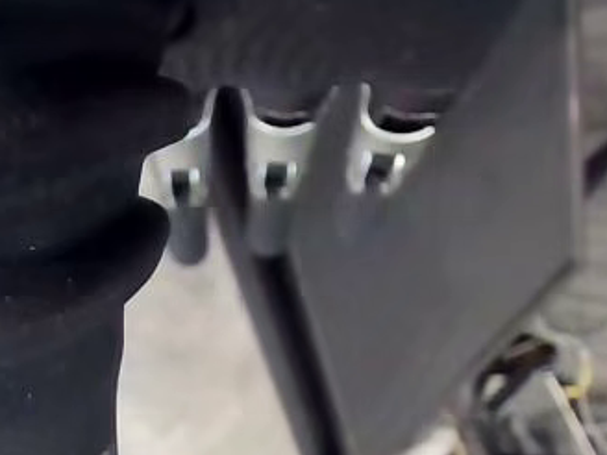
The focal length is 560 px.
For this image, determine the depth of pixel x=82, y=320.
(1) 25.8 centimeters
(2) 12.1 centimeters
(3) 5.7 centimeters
(3)
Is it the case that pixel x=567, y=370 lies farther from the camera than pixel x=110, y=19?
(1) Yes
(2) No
(1)
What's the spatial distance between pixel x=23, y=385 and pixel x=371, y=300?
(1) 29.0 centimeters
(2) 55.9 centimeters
(1)
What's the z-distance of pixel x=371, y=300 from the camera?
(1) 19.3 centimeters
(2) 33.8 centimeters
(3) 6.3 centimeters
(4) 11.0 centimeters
(2)
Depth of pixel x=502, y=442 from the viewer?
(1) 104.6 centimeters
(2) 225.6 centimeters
(1)
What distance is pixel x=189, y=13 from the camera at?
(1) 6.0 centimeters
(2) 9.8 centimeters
(1)
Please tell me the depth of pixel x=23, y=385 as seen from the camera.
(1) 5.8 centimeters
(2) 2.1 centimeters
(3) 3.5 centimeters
(1)
